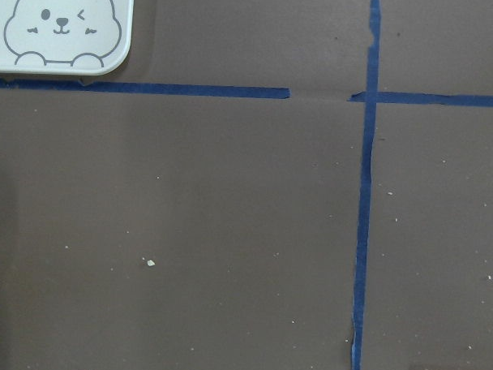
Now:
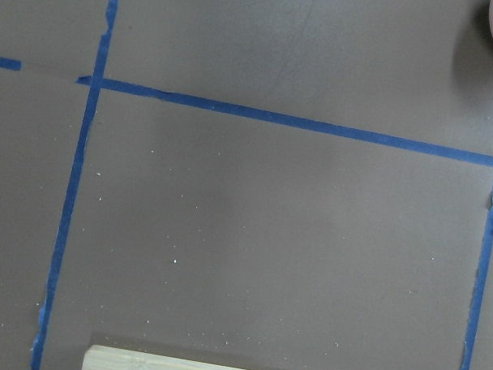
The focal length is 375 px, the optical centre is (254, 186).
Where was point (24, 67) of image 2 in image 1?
[293, 94]
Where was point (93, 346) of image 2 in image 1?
out of view
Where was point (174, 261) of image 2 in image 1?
[489, 277]
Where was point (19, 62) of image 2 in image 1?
[287, 90]
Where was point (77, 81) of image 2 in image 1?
[351, 99]
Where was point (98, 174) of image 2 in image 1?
[390, 193]
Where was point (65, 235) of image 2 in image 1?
[364, 263]
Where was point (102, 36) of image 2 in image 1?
[369, 49]
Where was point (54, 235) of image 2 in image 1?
[352, 265]
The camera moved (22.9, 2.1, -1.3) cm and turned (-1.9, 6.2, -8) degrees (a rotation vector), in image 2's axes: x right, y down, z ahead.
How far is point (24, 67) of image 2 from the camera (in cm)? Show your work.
Match in image 1: (293, 94)
Lens distortion: small
Corrected for the turn = (293, 94) rotated by (1.9, -6.2, 8) degrees = (266, 85)
Parallax in x = 266 - 24 = 242 px
Pixels from centre = 266 - 254 = 12 px
Depth = (focal length * move right - pixels from centre * move ahead) / parallax = (375 * 22.9 - 12 * (-1.3)) / 242 = (8587.5 - (-15.6)) / 242 = 8603.1 / 242 = 35.6 cm
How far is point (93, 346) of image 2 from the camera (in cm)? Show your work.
Match in image 1: out of view, so can't triangulate
Estimated depth ~ 34.8 cm
